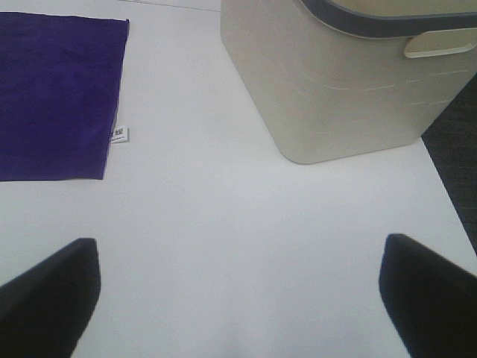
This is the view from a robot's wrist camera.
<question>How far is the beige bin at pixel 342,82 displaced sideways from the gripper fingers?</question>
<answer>I'd say 10.1 cm right.</answer>
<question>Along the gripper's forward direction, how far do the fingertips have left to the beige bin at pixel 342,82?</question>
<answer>24.7 cm in the pointing direction.</answer>
